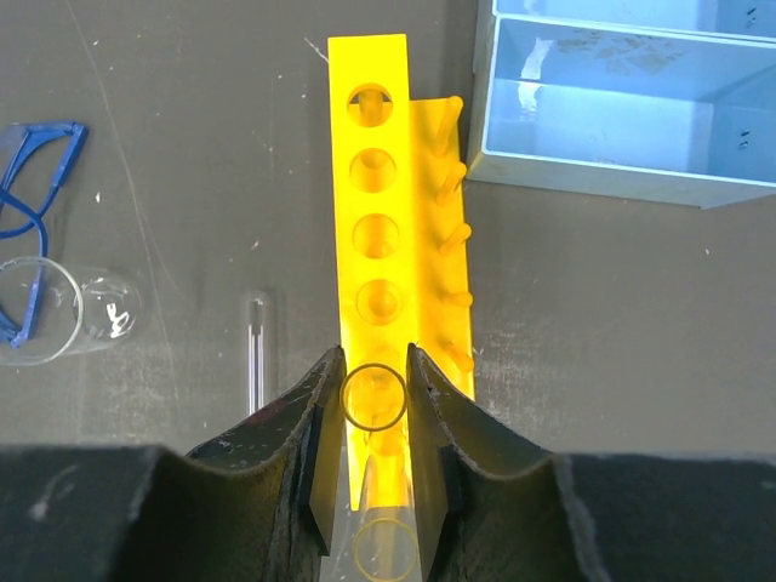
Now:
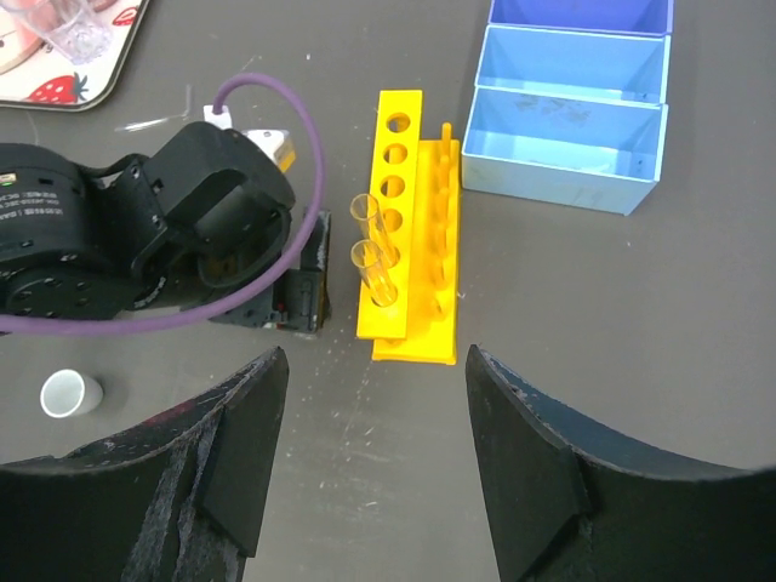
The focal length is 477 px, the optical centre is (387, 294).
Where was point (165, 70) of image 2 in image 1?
out of view
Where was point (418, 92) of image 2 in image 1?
[400, 38]
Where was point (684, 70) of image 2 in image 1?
out of view
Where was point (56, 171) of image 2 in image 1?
moved
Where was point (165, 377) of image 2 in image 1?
hidden
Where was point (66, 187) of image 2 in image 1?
moved
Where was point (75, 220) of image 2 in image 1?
moved
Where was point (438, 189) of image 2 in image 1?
[435, 193]
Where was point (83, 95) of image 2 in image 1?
out of view
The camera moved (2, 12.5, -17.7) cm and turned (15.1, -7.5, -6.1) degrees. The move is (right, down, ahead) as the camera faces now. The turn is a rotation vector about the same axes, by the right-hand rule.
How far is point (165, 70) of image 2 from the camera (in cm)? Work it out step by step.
Match in image 1: out of view, so can't triangulate
Depth ≈ 59.6 cm
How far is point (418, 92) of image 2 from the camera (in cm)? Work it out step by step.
Match in image 1: (400, 38)
Lens distortion: small
Without the rotation = (400, 38) rotated by (-15.1, 7.5, 6.1) degrees = (478, 186)
Disparity in y = 186 − 92 = 94 px
Pixels from centre = 186 − 294 = -108 px
Depth = (focal length × move down − pixels from centre × move ahead) ÷ disparity = (477 × 12.5 − (-108) × (-17.7)) ÷ 94 = (5962.5 − 1911.6) ÷ 94 = 4050.9 ÷ 94 = 43.1 cm
